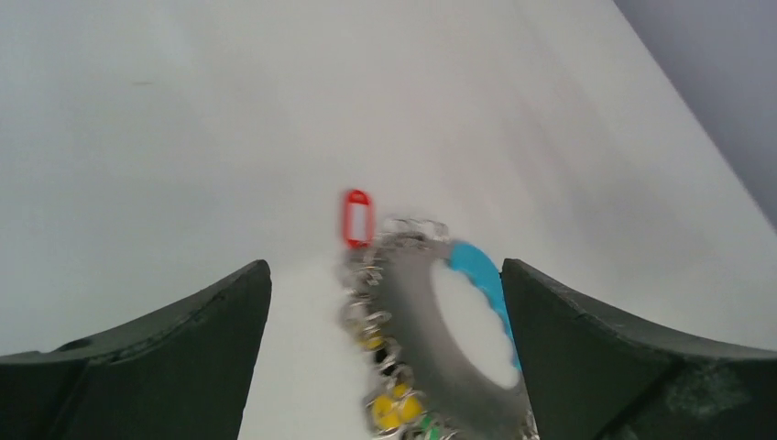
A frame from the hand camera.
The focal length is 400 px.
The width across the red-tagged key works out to 1 inch.
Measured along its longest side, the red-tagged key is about 2 inches.
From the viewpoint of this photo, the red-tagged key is 12 inches away.
